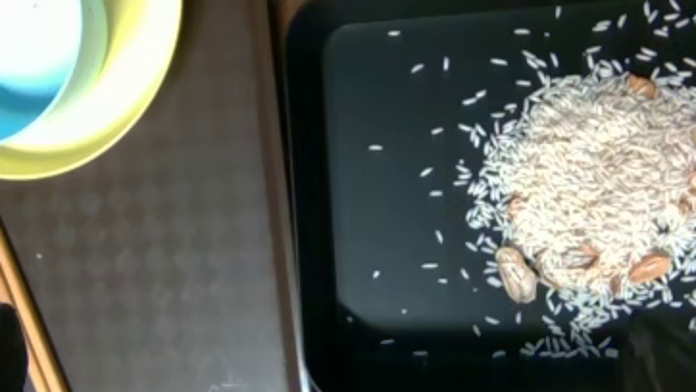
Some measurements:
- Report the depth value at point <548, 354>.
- 12.3 inches.
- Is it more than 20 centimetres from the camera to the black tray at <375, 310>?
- Yep.
